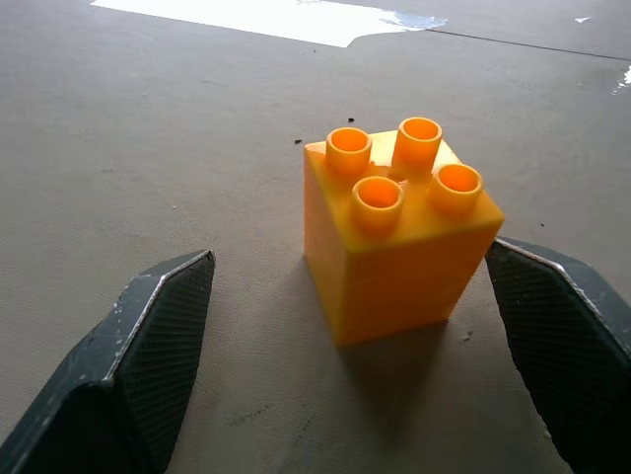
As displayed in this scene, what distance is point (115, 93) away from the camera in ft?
0.551

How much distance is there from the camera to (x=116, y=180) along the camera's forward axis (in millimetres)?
129

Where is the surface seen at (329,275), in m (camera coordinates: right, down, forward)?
(0.003, 0.008, 0.085)

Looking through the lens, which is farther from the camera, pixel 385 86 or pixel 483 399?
pixel 385 86

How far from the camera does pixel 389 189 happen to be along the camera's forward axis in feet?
0.240

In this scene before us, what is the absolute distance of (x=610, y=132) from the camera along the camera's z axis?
0.156 m

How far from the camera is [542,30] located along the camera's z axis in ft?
0.748

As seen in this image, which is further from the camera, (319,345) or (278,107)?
(278,107)

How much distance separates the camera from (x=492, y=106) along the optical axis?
0.549ft

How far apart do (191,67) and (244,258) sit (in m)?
0.123

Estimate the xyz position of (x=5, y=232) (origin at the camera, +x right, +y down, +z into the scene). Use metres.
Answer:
(-0.092, -0.002, 0.113)

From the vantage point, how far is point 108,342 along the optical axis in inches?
2.41

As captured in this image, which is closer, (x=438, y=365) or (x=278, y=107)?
(x=438, y=365)

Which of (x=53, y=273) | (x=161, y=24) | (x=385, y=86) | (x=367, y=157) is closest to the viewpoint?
(x=367, y=157)

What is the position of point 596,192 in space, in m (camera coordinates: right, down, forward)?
(0.095, -0.016, 0.130)

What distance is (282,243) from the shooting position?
113mm

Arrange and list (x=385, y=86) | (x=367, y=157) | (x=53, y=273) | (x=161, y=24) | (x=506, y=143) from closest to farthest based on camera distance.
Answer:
(x=367, y=157), (x=53, y=273), (x=506, y=143), (x=385, y=86), (x=161, y=24)

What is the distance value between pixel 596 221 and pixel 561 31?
0.555ft

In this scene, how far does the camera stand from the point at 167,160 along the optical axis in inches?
5.38

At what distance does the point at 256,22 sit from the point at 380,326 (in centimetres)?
20.8

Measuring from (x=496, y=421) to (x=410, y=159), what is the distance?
5.8cm

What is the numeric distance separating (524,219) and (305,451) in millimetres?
93

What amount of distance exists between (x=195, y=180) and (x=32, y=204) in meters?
0.051
